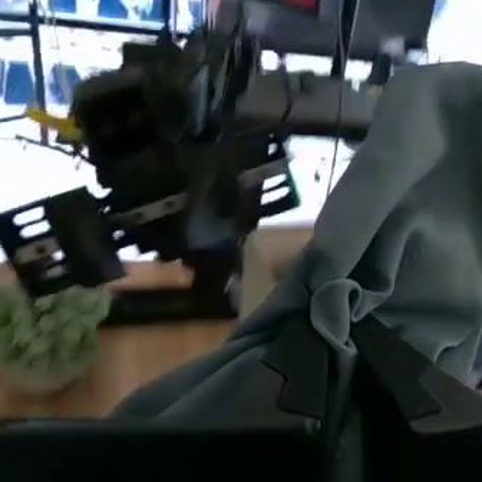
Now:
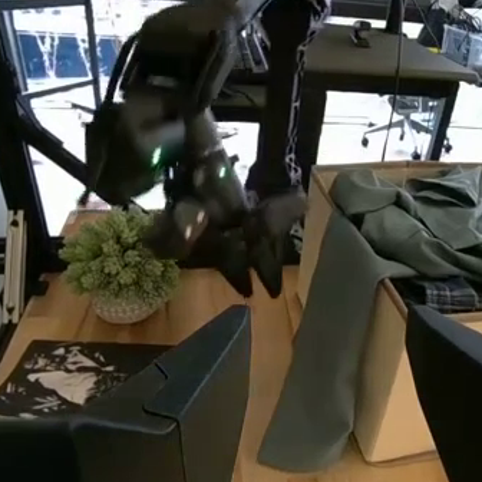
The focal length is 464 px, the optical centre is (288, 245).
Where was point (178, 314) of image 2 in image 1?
[103, 381]
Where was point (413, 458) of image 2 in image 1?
out of view
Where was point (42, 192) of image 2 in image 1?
out of view
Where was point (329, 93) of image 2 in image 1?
hidden
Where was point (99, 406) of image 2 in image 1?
on the gripper
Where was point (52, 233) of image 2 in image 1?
out of view
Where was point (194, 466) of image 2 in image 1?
on the gripper
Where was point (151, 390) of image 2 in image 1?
on the gripper
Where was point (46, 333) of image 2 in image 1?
out of view
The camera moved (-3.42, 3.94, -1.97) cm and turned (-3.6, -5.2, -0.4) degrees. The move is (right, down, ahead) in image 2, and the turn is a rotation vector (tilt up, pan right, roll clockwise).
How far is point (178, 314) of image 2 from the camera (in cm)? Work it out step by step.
Same point in image 1: (103, 381)
Lens distortion: small
With the camera's turn undone = (103, 381) rotated by (3.6, 5.2, 0.4) degrees = (152, 345)
Parallax in y = 345 - 314 = 31 px
Pixels from centre = 345 - 245 = 100 px
Depth = (focal length × move down - pixels from centre × move ahead) / parallax = (464 × 3.94 - 100 × (-1.97)) / 31 = (1828.16 - (-197)) / 31 = 2025.16 / 31 = 65.3 cm
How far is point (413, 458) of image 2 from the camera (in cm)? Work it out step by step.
Same point in image 1: out of view, so can't triangulate
Estimated depth ≈ 49.2 cm
